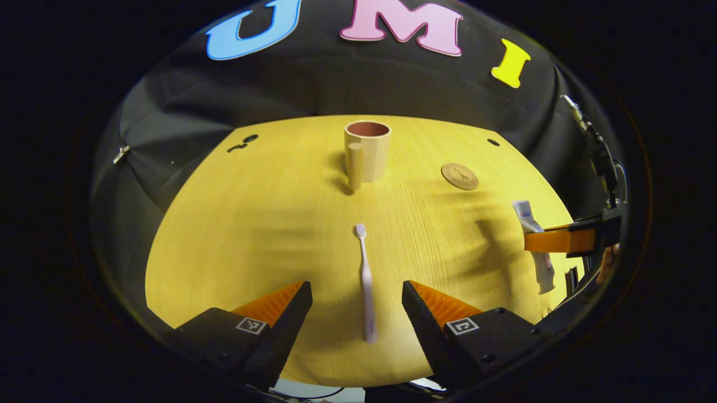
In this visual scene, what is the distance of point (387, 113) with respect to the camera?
0.533 meters

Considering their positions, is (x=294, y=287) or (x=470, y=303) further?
(x=470, y=303)

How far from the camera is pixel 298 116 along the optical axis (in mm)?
523

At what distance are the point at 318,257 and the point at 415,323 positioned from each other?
16.3 cm

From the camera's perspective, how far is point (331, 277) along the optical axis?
20.8 centimetres

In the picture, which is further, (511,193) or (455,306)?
(511,193)

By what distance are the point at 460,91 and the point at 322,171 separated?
0.544 metres

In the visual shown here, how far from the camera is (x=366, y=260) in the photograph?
0.728 ft

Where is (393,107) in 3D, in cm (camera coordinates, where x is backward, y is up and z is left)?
(-50.9, 37.4, -12.2)

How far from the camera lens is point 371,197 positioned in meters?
0.301

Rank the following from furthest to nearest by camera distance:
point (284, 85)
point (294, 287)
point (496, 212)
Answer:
point (284, 85) > point (496, 212) > point (294, 287)

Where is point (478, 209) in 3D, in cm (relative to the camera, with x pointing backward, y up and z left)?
(-28.4, -0.7, -22.8)

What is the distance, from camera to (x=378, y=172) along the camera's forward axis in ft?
1.034

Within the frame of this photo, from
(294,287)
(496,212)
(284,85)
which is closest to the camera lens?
(294,287)

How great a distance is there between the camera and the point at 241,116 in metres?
0.462

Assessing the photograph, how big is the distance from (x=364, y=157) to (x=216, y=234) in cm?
29.4

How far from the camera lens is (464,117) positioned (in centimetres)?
50.4

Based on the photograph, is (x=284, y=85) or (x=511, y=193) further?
(x=284, y=85)

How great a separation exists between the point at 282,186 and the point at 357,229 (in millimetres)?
173

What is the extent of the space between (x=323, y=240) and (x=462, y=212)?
9.50 inches

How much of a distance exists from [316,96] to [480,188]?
53.9 cm

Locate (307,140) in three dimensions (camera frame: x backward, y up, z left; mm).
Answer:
(-430, 197, 129)

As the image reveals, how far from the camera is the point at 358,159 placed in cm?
24.4
